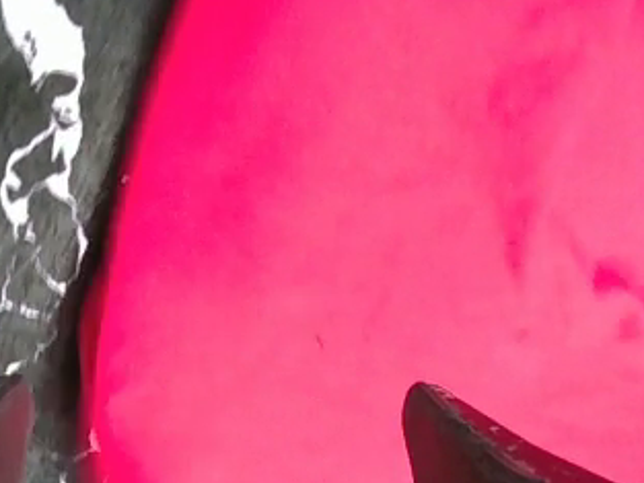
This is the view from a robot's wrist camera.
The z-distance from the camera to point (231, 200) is 0.232 meters.
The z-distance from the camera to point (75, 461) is 0.232 meters.
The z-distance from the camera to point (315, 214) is 0.255 meters.
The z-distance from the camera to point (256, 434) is 0.277 meters.
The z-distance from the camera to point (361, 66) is 0.244 meters.
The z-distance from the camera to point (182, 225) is 0.223 meters.
